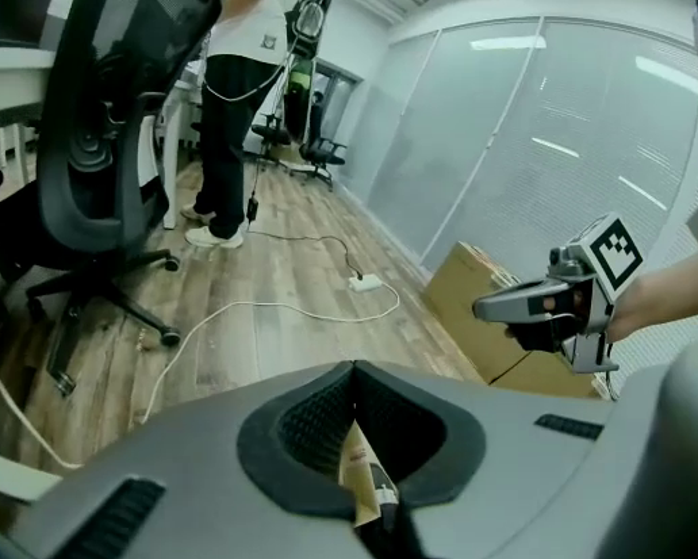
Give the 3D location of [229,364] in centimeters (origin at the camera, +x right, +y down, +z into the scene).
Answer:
(-39.0, 28.4, 59.5)

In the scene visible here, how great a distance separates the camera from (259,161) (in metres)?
2.457

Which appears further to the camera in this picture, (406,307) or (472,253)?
(406,307)

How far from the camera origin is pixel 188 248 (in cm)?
88.0

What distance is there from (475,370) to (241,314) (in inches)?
46.34

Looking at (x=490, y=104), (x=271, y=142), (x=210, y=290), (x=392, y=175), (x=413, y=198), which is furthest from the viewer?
(x=271, y=142)

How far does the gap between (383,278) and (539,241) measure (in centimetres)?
97.8

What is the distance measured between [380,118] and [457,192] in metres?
1.595

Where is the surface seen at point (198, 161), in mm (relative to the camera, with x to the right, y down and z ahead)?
(-1758, -1343, 1834)

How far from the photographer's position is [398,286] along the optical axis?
4.415 ft

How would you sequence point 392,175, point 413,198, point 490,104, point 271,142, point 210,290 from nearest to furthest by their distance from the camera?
point 210,290 → point 490,104 → point 413,198 → point 392,175 → point 271,142

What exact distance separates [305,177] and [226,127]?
2.228 m

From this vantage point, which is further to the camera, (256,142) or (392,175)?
(256,142)

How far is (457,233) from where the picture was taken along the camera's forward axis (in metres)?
1.369

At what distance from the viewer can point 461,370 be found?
93.4 cm

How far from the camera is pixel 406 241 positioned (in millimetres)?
1815

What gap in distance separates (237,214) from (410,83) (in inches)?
91.40

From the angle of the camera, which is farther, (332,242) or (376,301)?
(332,242)

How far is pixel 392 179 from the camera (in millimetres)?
1957

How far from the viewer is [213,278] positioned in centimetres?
82.1

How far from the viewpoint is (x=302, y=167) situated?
2.717 meters

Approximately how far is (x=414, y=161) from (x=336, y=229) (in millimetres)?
996

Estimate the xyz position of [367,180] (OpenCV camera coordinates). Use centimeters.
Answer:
(22.5, -121.1, 233.6)
